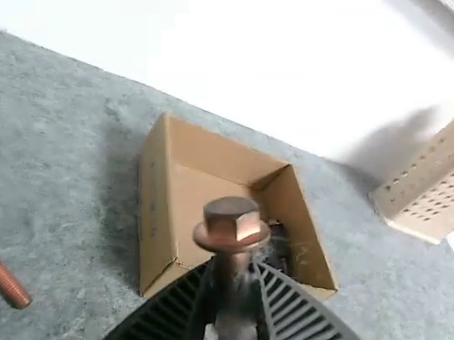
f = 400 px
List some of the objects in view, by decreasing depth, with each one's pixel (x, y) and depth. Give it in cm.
1. brown cardboard box: [184, 167]; 39.6 cm
2. black plastic part: [279, 256]; 37.4 cm

